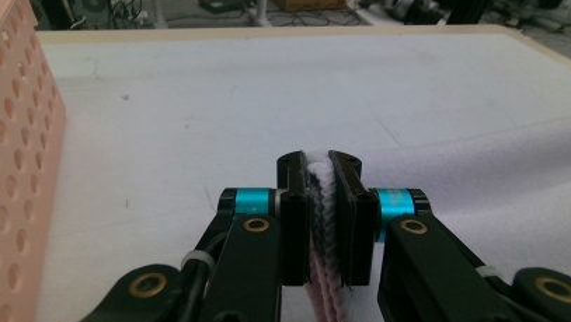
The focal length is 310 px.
| distance from camera to the spot at pixel (191, 104) | 23.4 cm. |
| distance from camera to the spot at pixel (451, 116) | 26.9 cm. |
| the spot at pixel (521, 13) to the spot at pixel (488, 150) straight line | 339.6 cm. |
| dist the spot at pixel (77, 214) to the spot at pixel (451, 116) | 28.7 cm. |
| depth reading for the spot at pixel (521, 13) | 266.6 cm. |
| camera-to-spot at pixel (326, 58) distance | 31.8 cm. |
| line length the spot at pixel (191, 104) to the spot at pixel (194, 165) | 6.5 cm. |
